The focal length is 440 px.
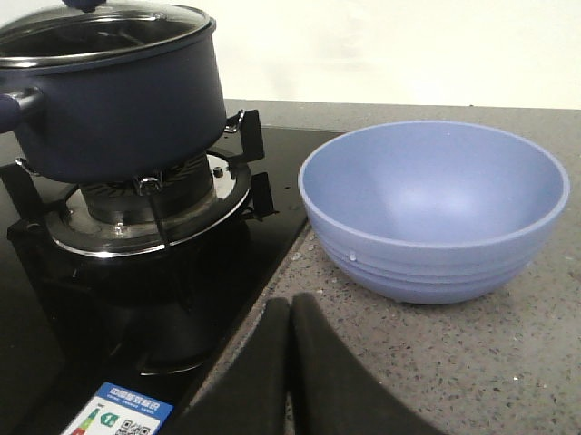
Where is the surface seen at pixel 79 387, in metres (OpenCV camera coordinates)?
(-0.116, 0.097, 0.242)

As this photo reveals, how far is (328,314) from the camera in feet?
0.888

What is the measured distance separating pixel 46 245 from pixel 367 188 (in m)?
0.256

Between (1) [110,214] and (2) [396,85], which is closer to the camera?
(1) [110,214]

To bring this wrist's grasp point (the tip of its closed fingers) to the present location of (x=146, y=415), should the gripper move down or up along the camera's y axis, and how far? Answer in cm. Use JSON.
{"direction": "down", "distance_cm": 7.2}

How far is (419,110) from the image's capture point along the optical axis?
20.79 inches

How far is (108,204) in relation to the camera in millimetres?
349

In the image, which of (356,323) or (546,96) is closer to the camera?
(356,323)

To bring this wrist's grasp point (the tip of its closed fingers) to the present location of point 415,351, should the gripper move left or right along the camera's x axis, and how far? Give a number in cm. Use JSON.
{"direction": "right", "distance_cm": 6.5}

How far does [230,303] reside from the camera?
0.934ft

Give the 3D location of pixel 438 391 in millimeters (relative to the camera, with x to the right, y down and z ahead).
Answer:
(71, 90, 221)

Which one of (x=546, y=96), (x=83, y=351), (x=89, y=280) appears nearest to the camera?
(x=83, y=351)

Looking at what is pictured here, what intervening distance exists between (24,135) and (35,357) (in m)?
0.144

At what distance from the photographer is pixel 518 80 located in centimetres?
49.7

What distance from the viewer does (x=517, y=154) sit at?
0.921ft

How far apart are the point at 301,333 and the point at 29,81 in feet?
0.847

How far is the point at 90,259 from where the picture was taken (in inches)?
13.16

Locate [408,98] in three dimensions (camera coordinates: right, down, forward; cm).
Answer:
(14.2, -13.6, 55.1)

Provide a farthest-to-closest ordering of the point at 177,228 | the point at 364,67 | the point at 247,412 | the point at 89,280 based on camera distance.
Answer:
the point at 364,67, the point at 177,228, the point at 89,280, the point at 247,412

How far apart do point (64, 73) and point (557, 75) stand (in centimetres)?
47.6

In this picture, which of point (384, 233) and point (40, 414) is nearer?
point (40, 414)

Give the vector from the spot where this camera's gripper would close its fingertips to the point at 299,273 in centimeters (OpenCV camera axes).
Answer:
(0.3, 1.3, 18.9)

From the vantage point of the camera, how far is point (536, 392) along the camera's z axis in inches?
8.46

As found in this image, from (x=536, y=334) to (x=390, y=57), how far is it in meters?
0.382

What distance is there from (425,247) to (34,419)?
213 mm

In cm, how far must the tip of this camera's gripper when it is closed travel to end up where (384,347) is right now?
14.5

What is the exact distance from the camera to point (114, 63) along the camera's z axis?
0.873 feet
